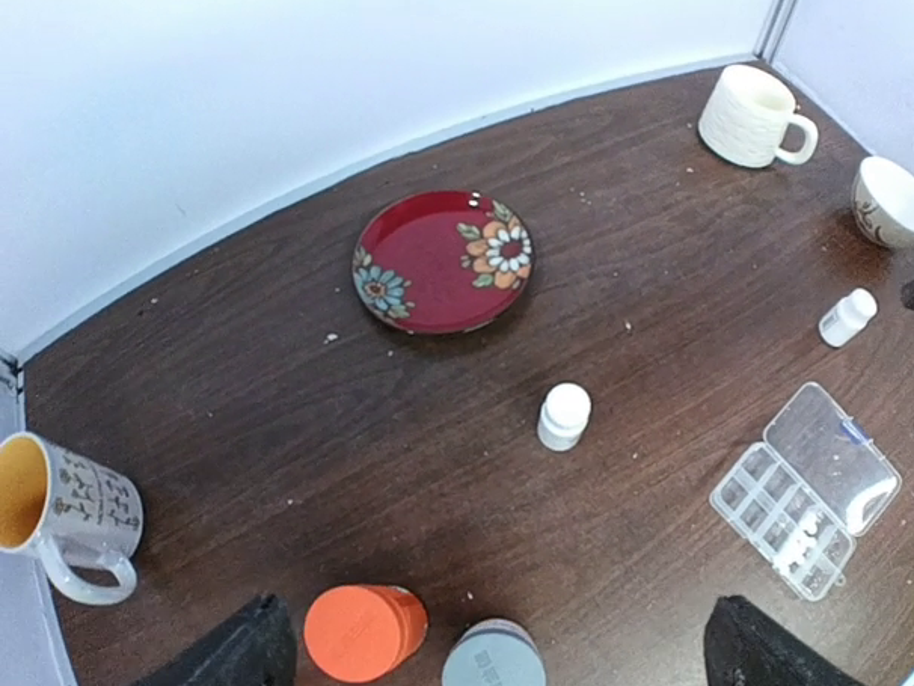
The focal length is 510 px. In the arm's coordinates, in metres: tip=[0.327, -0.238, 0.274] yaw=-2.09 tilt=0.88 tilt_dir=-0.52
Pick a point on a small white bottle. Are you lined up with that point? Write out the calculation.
Small white bottle: pixel (564, 413)
Spot straight below the gripper: (500, 611)
Error right in the image ≈ 0.041 m
Error up in the image ≈ 0.126 m
Image right, in the arm's axes = (cos(yaw), sin(yaw)) = (cos(-2.09), sin(-2.09)) = (-0.496, -0.868)
Image up, in the arm's axes = (-sin(yaw), cos(yaw)) = (0.868, -0.496)
Move = error right × image right + error up × image up = 0.041 × (-0.496, -0.868) + 0.126 × (0.868, -0.496) = (0.089, -0.098) m
Goal = tip + move = (0.327, -0.238) + (0.089, -0.098) = (0.416, -0.336) m
Distance to move = √(0.089² + (-0.098)²) = 0.132 m
Lined up (within 0.02 m)? 0.132 ≥ 0.02, so no
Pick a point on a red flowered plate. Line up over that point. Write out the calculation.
Red flowered plate: pixel (444, 260)
Spot straight below the gripper: (500, 611)
Error right in the image ≈ -0.051 m
Error up in the image ≈ 0.289 m
Image right, in the arm's axes = (cos(yaw), sin(yaw)) = (cos(-2.09), sin(-2.09)) = (-0.496, -0.868)
Image up, in the arm's axes = (-sin(yaw), cos(yaw)) = (0.868, -0.496)
Move = error right × image right + error up × image up = -0.051 × (-0.496, -0.868) + 0.289 × (0.868, -0.496) = (0.276, -0.099) m
Goal = tip + move = (0.327, -0.238) + (0.276, -0.099) = (0.603, -0.337) m
Distance to move = √(0.276² + (-0.099)²) = 0.293 m
Lined up to begin with (within 0.02 m)? 0.293 ≥ 0.02, so no
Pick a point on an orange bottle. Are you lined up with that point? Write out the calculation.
Orange bottle: pixel (364, 629)
Spot straight below the gripper: (500, 611)
Error right in the image ≈ -0.069 m
Error up in the image ≈ -0.011 m
Image right, in the arm's axes = (cos(yaw), sin(yaw)) = (cos(-2.09), sin(-2.09)) = (-0.496, -0.868)
Image up, in the arm's axes = (-sin(yaw), cos(yaw)) = (0.868, -0.496)
Move = error right × image right + error up × image up = -0.069 × (-0.496, -0.868) + (-0.011) × (0.868, -0.496) = (0.025, 0.065) m
Goal = tip + move = (0.327, -0.238) + (0.025, 0.065) = (0.352, -0.173) m
Distance to move = √(0.025² + 0.065²) = 0.070 m
Lined up (within 0.02 m)? 0.070 ≥ 0.02, so no
